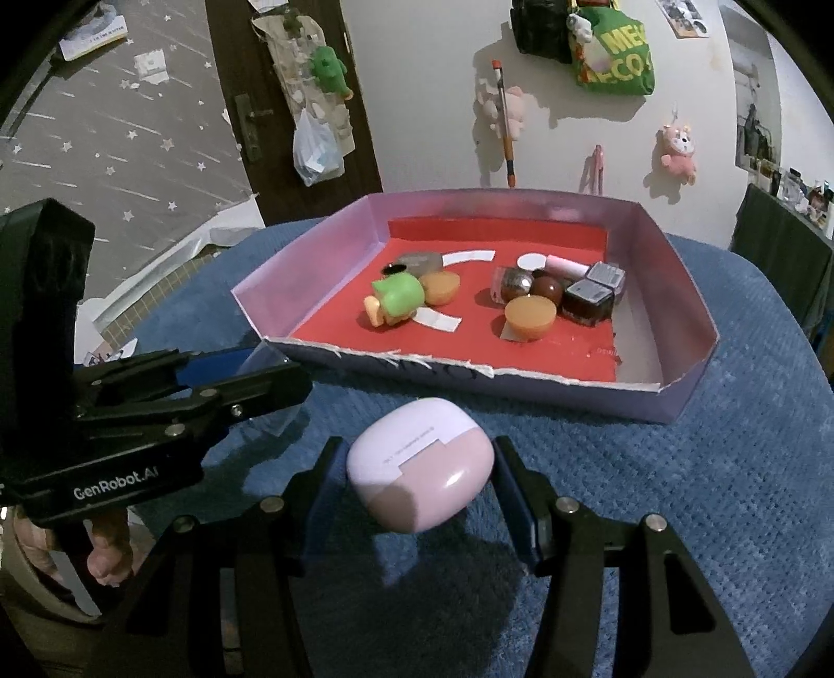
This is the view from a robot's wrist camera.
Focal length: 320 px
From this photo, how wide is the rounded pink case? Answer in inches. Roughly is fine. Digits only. 2
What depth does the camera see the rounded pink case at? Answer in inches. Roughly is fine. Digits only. 4
